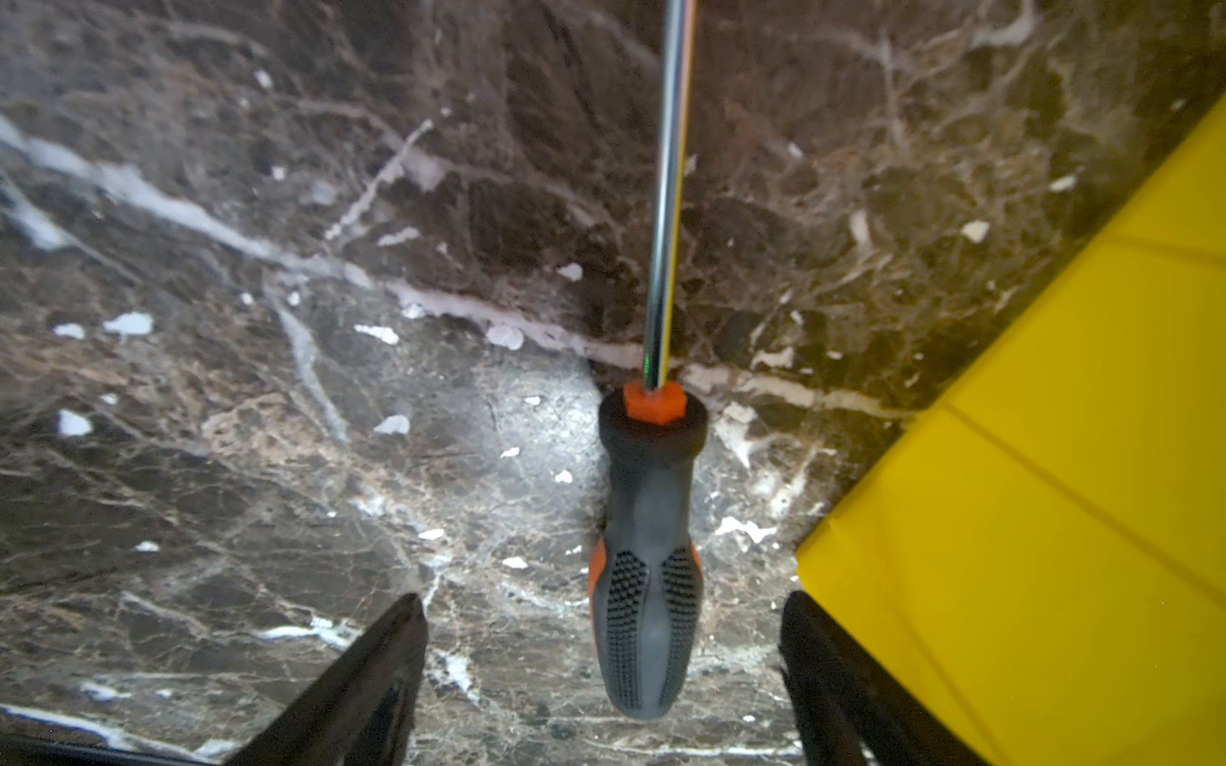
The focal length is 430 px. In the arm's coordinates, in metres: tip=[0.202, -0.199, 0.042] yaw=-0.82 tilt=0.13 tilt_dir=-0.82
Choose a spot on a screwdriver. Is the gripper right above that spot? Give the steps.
Screwdriver: at (647, 584)
Where the gripper would land: (591, 562)
Error right in the picture ≈ 0.013 m
Error up in the picture ≈ 0.000 m
Picture right, in the arm's axes = (cos(yaw), sin(yaw)) = (cos(-0.82), sin(-0.82)) = (0.682, -0.731)
Picture up, in the arm's axes = (-sin(yaw), cos(yaw)) = (0.731, 0.682)
Move = error right * picture right + error up * picture up = 0.013 * (0.682, -0.731) + 0.000 * (0.731, 0.682) = (0.009, -0.010) m
Target = tip + move = (0.202, -0.199) + (0.009, -0.010) = (0.211, -0.209) m
Length of the move = sqrt(0.009^2 + (-0.010)^2) = 0.013 m
Lined up (within 0.02 m)? 0.013 < 0.02, so yes
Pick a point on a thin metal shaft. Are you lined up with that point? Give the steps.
Thin metal shaft: at (666, 198)
Where the gripper would land: (591, 562)
Error right in the picture ≈ 0.016 m
Error up in the picture ≈ 0.079 m
Picture right, in the arm's axes = (cos(yaw), sin(yaw)) = (cos(-0.82), sin(-0.82)) = (0.682, -0.731)
Picture up, in the arm's axes = (-sin(yaw), cos(yaw)) = (0.731, 0.682)
Move = error right * picture right + error up * picture up = 0.016 * (0.682, -0.731) + 0.079 * (0.731, 0.682) = (0.069, 0.042) m
Target = tip + move = (0.202, -0.199) + (0.069, 0.042) = (0.271, -0.157) m
Length of the move = sqrt(0.069^2 + 0.042^2) = 0.081 m
Lined up (within 0.02 m)? 0.081 >= 0.02, so no
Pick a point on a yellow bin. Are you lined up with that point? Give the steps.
Yellow bin: at (1061, 532)
Where the gripper would land: (591, 562)
Error right in the picture ≈ 0.089 m
Error up in the picture ≈ 0.025 m
Picture right, in the arm's axes = (cos(yaw), sin(yaw)) = (cos(-0.82), sin(-0.82)) = (0.682, -0.731)
Picture up, in the arm's axes = (-sin(yaw), cos(yaw)) = (0.731, 0.682)
Move = error right * picture right + error up * picture up = 0.089 * (0.682, -0.731) + 0.025 * (0.731, 0.682) = (0.079, -0.048) m
Target = tip + move = (0.202, -0.199) + (0.079, -0.048) = (0.281, -0.247) m
Length of the move = sqrt(0.079^2 + (-0.048)^2) = 0.092 m
Lined up (within 0.02 m)? 0.092 >= 0.02, so no
